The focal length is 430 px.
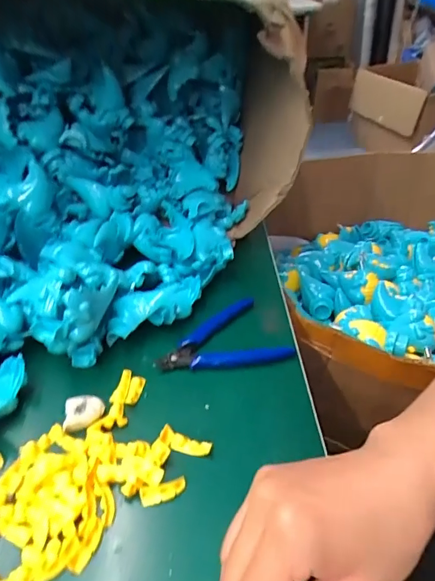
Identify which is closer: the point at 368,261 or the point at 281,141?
the point at 281,141

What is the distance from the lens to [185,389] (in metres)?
0.35

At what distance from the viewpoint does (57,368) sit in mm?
369

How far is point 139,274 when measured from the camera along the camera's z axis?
0.43 m

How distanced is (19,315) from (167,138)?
0.32 meters

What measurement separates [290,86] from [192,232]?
0.18 metres

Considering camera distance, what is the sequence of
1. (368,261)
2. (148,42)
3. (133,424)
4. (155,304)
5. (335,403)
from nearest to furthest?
1. (133,424)
2. (155,304)
3. (335,403)
4. (148,42)
5. (368,261)

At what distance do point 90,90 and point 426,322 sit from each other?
479 millimetres

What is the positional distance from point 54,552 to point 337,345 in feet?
1.04

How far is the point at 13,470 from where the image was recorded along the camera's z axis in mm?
287

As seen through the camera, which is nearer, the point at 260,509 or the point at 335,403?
the point at 260,509

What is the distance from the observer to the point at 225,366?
1.216 ft

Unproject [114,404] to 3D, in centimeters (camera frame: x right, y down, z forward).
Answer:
(-8.0, 8.9, 33.8)

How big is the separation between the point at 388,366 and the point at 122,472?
0.934 feet

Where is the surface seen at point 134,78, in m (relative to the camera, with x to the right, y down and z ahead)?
(-0.107, -0.275, 0.563)

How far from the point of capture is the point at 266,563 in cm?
18.2

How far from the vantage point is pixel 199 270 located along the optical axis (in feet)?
1.47

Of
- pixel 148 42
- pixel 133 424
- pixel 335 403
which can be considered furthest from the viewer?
pixel 148 42

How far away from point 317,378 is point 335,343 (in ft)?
0.19

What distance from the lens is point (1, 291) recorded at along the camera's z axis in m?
0.39

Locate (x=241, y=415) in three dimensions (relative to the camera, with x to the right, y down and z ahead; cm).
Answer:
(1.9, 9.8, 34.2)

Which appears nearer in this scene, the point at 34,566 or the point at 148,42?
the point at 34,566

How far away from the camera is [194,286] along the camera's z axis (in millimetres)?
434
